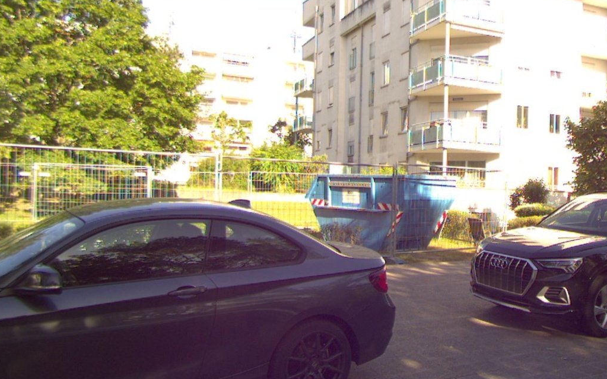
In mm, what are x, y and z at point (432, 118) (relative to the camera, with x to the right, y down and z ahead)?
(5962, -3180, 26499)

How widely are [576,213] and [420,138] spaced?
67.6 feet

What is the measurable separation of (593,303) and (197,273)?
448 centimetres

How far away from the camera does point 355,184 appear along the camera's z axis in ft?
46.3

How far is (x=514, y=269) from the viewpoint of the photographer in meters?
6.43

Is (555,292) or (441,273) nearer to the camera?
(555,292)

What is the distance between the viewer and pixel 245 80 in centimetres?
7934

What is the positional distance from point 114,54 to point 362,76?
1715 cm

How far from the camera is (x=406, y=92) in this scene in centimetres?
2966

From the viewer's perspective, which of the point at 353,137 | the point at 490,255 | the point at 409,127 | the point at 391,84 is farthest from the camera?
the point at 353,137

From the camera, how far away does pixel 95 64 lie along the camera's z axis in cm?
2489

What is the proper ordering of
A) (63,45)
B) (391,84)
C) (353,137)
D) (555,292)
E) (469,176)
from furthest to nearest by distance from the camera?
1. (353,137)
2. (391,84)
3. (469,176)
4. (63,45)
5. (555,292)

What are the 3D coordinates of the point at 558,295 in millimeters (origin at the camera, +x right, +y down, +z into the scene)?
(2793, 1119, 6065)

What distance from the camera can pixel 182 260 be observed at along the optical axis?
4.27 metres

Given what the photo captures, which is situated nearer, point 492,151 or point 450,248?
point 450,248

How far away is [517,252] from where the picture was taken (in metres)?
6.44

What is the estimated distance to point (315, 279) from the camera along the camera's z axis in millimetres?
4222

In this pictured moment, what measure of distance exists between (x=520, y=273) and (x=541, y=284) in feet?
1.10

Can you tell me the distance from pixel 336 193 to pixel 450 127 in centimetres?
1287

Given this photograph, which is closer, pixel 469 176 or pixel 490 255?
pixel 490 255

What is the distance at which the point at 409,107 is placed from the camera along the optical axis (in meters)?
29.4

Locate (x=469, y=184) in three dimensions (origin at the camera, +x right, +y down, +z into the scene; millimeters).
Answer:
(7488, -243, 25501)

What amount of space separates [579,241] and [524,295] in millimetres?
853
